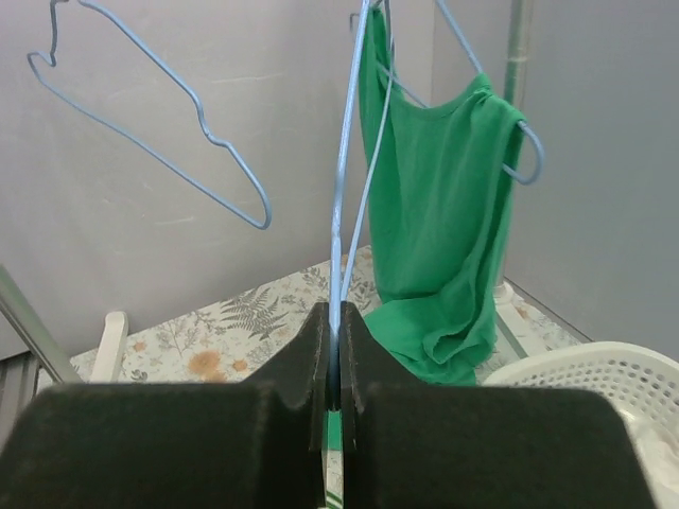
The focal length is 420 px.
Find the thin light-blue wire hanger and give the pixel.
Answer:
(336, 213)

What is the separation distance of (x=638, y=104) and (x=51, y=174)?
709mm

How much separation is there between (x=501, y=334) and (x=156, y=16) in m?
0.617

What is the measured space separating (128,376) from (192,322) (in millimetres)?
121

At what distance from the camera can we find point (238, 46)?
22.06 inches

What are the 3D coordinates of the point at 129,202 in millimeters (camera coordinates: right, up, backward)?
(-304, 83, -599)

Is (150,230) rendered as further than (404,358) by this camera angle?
Yes

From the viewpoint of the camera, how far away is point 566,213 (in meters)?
0.573

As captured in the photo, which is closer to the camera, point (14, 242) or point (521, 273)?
point (14, 242)

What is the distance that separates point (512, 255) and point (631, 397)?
27.3 centimetres

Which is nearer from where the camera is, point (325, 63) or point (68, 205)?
point (68, 205)

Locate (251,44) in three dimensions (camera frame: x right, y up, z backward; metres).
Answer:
(-0.120, 0.295, -0.567)

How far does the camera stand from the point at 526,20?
1.328ft

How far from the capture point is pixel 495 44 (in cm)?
57.8

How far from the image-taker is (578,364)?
0.466 meters

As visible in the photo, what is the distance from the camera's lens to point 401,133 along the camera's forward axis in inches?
17.81

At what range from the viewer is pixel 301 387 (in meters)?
0.075

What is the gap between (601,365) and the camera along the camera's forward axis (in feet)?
1.537
